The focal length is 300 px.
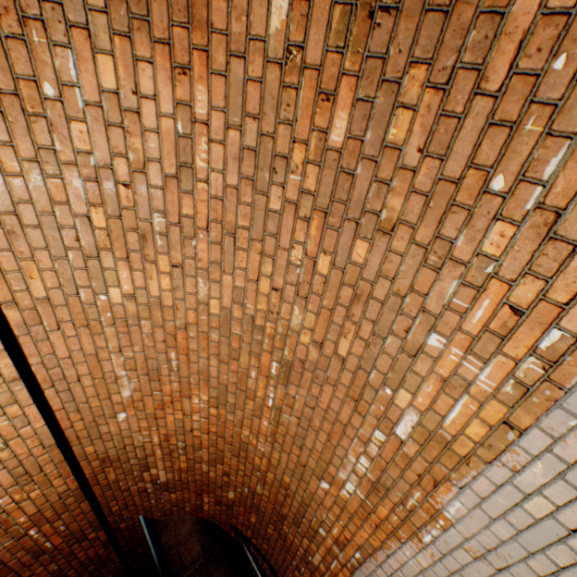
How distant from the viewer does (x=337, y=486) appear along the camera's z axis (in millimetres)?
2662

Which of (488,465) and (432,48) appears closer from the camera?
(432,48)

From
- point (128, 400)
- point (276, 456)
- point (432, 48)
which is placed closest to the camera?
point (432, 48)

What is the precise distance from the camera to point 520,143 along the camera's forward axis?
1.09 metres

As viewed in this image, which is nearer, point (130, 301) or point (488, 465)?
point (488, 465)

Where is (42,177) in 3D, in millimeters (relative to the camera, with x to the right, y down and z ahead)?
(-1406, -639, 1680)

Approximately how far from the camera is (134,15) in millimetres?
1357

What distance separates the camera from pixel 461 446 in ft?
5.42

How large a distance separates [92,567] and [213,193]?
580cm

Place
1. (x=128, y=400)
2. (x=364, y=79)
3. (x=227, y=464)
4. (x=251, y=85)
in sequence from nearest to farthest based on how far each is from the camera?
(x=364, y=79), (x=251, y=85), (x=128, y=400), (x=227, y=464)

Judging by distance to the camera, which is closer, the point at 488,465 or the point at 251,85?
the point at 251,85

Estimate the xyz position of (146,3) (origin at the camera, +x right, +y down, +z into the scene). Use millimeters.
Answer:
(-647, -1300, 1334)

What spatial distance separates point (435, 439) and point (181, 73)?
244cm

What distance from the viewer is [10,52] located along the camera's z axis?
137cm

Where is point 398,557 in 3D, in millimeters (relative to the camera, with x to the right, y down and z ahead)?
(868, 2112, 2349)

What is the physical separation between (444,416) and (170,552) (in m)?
4.97

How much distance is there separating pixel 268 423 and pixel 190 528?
3.18 m

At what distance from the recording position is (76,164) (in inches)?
66.3

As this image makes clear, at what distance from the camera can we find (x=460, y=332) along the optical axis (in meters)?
1.47

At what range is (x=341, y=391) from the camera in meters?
2.19

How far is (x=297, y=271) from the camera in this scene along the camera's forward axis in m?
1.92

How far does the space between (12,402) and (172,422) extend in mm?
1410

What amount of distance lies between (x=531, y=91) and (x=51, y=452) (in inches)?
164
